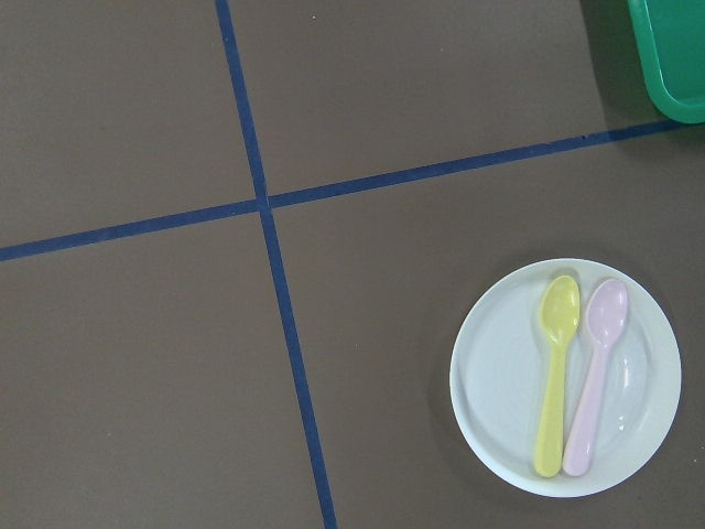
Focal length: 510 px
I'd like to know the distance between point (290, 60) and the plate located at (496, 381). ~11.9 inches
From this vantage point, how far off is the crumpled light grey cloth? crumpled light grey cloth not visible
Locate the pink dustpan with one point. pink dustpan not found
Based on this photo, what's the distance between point (224, 280) and point (525, 447)? ~10.8 inches
